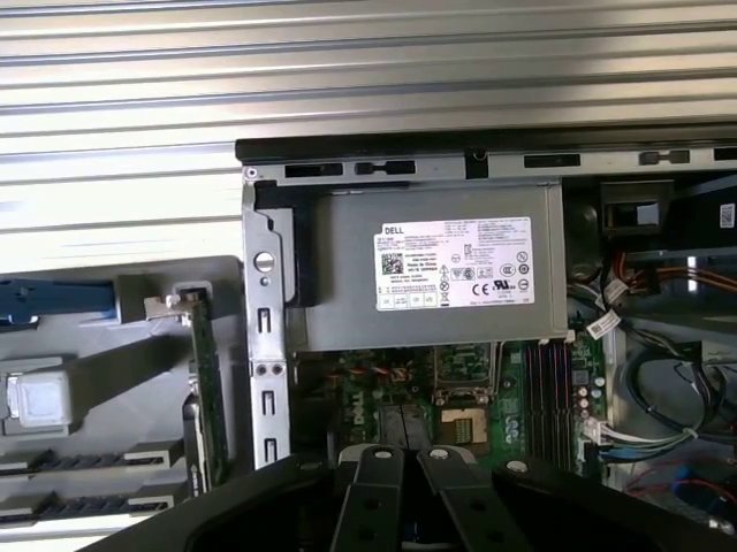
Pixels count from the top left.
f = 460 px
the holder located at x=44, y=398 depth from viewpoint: 23.4 centimetres
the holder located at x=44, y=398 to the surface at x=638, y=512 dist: 26.7 centimetres
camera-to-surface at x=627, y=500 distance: 9.0 centimetres
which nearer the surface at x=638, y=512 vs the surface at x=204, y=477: the surface at x=638, y=512
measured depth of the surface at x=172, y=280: 37.1 centimetres
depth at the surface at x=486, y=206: 22.3 centimetres
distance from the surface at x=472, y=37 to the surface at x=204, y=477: 39.1 centimetres
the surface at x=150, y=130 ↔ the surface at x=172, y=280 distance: 12.6 centimetres
